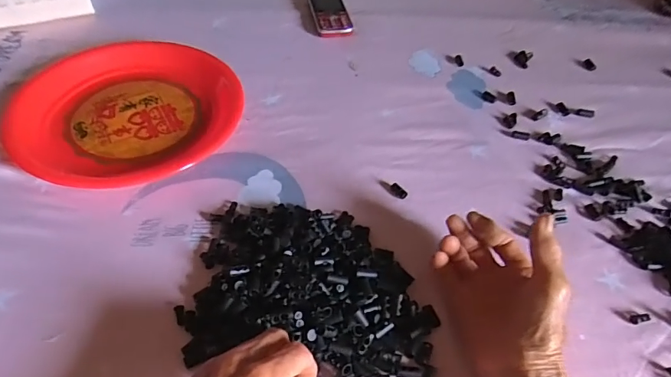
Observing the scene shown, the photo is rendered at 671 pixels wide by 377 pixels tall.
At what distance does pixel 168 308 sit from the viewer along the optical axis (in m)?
0.366

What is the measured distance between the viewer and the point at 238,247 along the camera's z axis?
0.408 m

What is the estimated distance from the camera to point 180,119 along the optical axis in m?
0.528

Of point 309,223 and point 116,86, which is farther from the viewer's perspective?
point 116,86

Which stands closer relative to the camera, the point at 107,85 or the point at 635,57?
the point at 107,85

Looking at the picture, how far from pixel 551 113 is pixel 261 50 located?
0.389 meters

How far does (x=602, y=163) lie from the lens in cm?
52.0

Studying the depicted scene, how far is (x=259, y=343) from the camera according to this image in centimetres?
29.2

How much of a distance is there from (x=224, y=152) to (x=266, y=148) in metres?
0.048

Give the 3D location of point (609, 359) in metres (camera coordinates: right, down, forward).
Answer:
(0.221, 0.139, 0.376)

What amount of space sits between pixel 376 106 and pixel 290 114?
109mm

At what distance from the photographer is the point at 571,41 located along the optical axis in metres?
0.693

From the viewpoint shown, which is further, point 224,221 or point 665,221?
point 665,221

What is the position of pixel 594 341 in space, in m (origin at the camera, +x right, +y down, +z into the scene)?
(0.214, 0.128, 0.385)

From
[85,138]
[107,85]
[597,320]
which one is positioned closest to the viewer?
[597,320]

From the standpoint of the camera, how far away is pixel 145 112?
0.529 meters

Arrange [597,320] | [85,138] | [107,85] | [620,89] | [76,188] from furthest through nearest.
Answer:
[620,89]
[107,85]
[85,138]
[76,188]
[597,320]

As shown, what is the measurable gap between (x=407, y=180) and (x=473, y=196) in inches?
2.72

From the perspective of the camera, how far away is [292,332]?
0.339 metres

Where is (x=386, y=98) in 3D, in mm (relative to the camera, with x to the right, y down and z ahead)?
(63, -114, 585)

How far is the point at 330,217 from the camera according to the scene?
42.8cm

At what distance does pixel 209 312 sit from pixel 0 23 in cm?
59.2

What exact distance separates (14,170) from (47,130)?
0.058 metres
